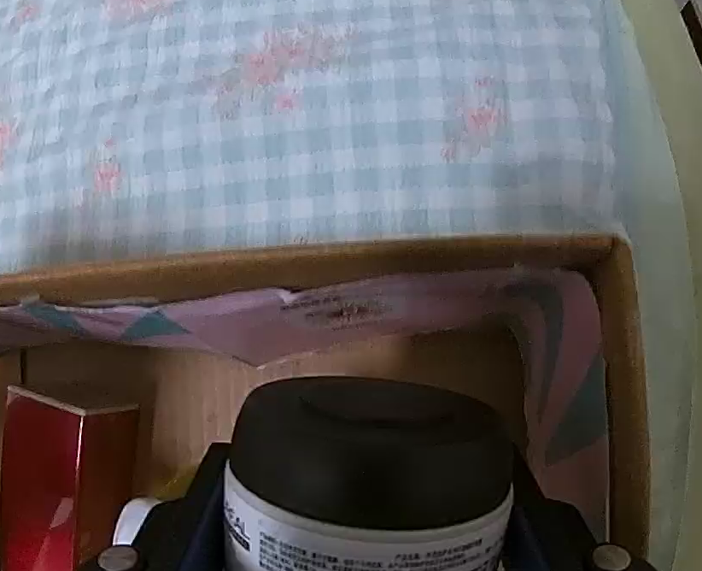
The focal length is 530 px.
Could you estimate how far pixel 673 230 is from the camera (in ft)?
0.603

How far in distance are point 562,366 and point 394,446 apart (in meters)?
0.065

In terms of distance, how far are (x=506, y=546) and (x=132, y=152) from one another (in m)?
0.212

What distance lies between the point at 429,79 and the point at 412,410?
15.7 centimetres

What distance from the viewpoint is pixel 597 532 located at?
9.5cm

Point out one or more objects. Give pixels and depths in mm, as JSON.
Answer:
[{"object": "black lid", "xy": [367, 509], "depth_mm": 73}, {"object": "red carton", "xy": [60, 483], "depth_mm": 160}]

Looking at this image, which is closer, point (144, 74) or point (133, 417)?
point (133, 417)

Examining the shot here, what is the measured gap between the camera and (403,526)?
73 mm

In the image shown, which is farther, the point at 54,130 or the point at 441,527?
the point at 54,130

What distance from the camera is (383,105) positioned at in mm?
203

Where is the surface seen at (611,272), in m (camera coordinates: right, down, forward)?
(0.050, -0.003, 0.093)

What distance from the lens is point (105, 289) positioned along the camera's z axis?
0.366 feet

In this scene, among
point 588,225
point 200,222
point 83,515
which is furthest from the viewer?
point 200,222

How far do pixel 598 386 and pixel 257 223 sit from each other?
0.144 meters

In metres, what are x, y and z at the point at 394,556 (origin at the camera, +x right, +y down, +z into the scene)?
(0.007, 0.041, 0.072)

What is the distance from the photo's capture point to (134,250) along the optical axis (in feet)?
0.688

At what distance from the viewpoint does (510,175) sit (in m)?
0.192

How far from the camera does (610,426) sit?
3.61 inches
